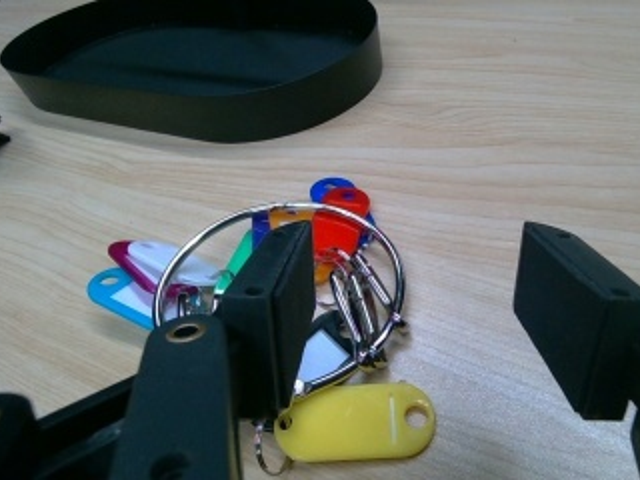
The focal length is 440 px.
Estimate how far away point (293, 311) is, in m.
0.08
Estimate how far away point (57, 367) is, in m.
0.16
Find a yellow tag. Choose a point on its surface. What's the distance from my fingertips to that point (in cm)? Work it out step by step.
Where the fingertips would meet: at (415, 265), depth ≈ 11.2 cm
Yellow tag: at (359, 423), depth ≈ 12.8 cm
Ahead = object depth - fingertip depth = 12.8 - 11.2 = 1.6 cm
Right of the fingertips ≈ -1.5 cm
Down from the fingertips ≈ 4.7 cm
Distance = √(ahead² + right² + down²) = √(1.6² + (-1.5)² + 4.7²) = 5.2 cm
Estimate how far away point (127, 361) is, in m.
0.16
